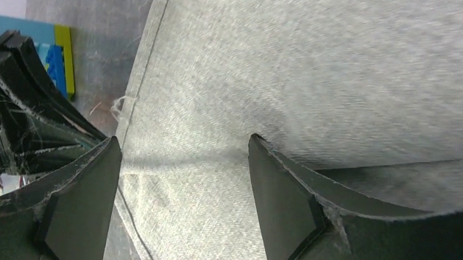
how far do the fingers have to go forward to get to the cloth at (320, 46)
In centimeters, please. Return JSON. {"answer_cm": 2.2}
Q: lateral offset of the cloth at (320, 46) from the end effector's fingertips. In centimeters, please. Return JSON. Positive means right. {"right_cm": 5.7}
